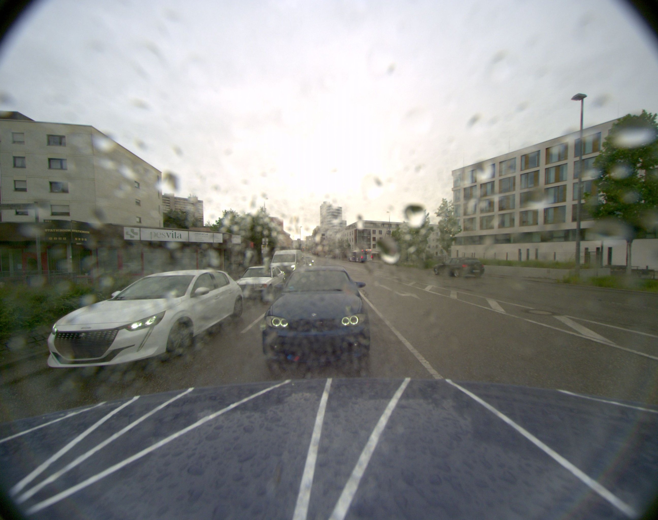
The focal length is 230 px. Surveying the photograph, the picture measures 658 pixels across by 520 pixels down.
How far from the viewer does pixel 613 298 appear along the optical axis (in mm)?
8707

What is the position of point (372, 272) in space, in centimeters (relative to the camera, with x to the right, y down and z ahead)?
(466, 103, 2553)

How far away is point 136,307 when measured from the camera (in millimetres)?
4017

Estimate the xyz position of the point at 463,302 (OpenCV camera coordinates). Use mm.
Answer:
(4825, 1423, 8352)

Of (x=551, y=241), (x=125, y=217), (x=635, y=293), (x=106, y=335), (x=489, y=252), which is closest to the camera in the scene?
(x=106, y=335)

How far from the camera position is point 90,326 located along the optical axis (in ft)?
11.2

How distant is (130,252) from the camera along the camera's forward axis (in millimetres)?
16141

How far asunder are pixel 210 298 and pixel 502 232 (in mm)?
52373

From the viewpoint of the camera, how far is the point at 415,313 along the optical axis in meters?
6.92

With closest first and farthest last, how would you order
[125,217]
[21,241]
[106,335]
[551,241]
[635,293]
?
[106,335] < [635,293] < [21,241] < [125,217] < [551,241]

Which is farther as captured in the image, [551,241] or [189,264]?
[551,241]

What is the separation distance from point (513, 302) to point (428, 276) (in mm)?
10525

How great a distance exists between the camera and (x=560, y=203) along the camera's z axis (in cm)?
3672

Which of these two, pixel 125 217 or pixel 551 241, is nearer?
pixel 125 217

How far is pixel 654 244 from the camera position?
30637mm

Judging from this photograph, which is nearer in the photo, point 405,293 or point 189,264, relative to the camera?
point 405,293

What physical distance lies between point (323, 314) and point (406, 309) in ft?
15.3

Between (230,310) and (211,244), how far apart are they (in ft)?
51.6

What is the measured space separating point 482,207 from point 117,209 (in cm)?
6176

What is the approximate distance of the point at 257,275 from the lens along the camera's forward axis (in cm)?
1178

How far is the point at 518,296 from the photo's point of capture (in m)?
9.18

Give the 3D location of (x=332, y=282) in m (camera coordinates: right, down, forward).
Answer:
(0.05, 0.46, 5.40)

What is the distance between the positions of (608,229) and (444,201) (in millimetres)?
13510
